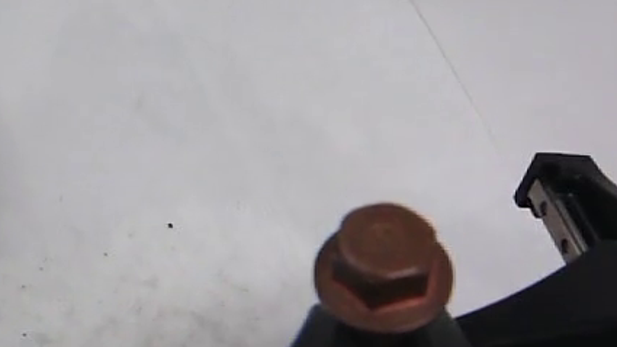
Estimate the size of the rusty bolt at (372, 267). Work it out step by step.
Physical size ≈ 1.8 cm
Edges: (315, 267), (450, 267)
Size in pixels = 450 − 315 = 135 px
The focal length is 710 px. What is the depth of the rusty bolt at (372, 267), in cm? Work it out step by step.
Depth = focal length × physical size / size in pixels = 710 × 1.8 / 135 = 9.5 cm
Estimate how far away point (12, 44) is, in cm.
46.9
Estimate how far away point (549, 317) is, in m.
0.151
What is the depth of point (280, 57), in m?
0.647
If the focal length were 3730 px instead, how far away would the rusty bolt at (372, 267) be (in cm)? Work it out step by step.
Depth = focal length × physical size / size in pixels = 3730 × 1.8 / 135 = 49.7 cm
